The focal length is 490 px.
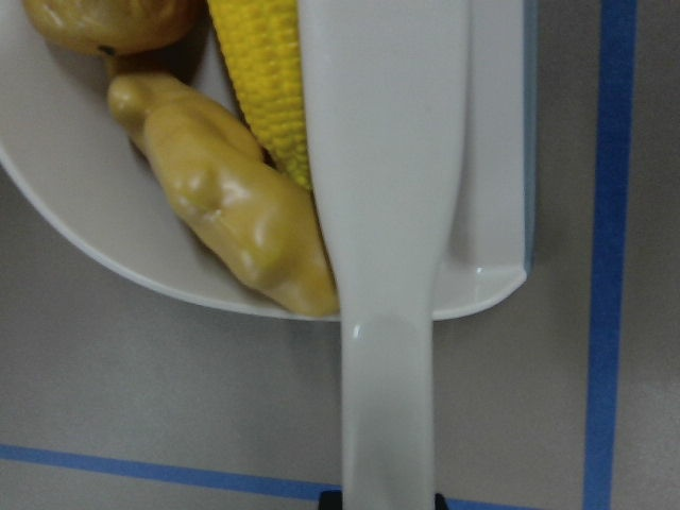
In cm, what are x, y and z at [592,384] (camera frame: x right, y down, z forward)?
(9.3, 4.9, 18.3)

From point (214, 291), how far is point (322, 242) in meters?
0.044

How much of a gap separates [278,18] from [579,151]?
4.19 inches

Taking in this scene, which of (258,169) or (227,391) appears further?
(227,391)

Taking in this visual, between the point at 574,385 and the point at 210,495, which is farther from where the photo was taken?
the point at 210,495

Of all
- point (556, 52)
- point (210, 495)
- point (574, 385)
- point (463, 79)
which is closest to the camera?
point (463, 79)

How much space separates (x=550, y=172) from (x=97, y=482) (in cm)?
27.3

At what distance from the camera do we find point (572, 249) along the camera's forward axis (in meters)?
0.174

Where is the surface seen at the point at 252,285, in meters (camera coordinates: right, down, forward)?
(-0.027, 0.010, 0.151)

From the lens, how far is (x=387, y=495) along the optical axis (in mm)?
133

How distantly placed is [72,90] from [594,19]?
17.6 cm

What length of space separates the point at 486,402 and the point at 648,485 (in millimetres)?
68

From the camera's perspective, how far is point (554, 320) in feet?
0.593

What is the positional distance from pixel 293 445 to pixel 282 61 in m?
0.166

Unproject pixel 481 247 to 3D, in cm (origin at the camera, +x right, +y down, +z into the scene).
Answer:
(5.1, -0.2, 17.7)

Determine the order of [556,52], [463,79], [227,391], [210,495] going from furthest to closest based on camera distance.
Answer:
[210,495], [227,391], [556,52], [463,79]

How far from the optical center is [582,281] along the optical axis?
17.5 centimetres

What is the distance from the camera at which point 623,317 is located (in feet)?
0.569

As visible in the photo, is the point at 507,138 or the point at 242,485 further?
the point at 242,485

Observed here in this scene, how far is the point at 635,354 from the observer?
175 millimetres

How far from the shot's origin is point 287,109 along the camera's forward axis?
0.153 m

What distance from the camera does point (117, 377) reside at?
0.243 meters

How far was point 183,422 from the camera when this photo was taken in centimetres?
24.0
